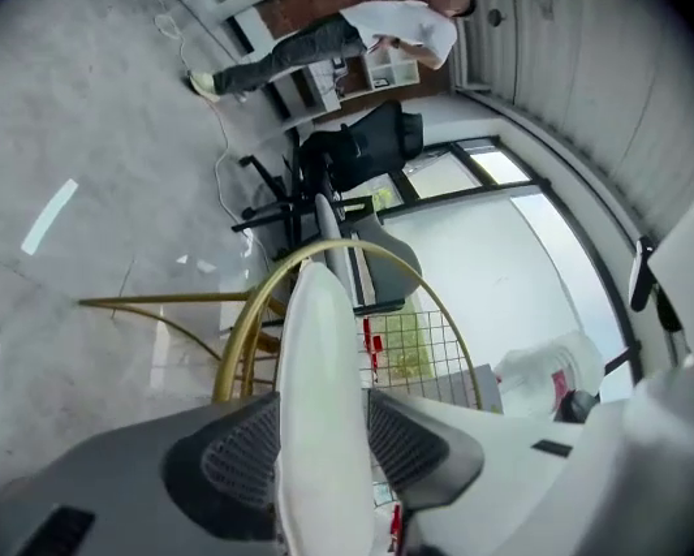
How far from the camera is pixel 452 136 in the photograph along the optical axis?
1.886 m

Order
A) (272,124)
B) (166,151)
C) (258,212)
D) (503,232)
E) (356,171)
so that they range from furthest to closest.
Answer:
1. (272,124)
2. (503,232)
3. (356,171)
4. (258,212)
5. (166,151)

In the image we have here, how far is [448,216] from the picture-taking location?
63.09 inches

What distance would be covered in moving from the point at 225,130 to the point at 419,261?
153.6cm

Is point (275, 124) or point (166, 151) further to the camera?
point (275, 124)

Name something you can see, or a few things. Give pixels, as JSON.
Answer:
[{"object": "cushion", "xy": [320, 339]}]

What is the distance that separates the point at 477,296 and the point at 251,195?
156.0cm

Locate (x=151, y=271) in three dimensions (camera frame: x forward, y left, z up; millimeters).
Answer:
(381, 519, 29)

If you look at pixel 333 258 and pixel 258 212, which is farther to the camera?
pixel 258 212

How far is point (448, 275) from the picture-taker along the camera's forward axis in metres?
1.371

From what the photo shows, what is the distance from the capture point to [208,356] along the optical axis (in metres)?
0.509

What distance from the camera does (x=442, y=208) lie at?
1.641m

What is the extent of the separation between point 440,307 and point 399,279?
490mm

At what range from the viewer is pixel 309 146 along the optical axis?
845mm

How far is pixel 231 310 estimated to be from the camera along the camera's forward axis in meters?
0.660

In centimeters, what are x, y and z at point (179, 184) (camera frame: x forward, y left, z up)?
(51.8, 57.7, 34.8)

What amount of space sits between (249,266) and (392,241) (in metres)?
0.705

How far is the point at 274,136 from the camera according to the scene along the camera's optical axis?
161.6 centimetres
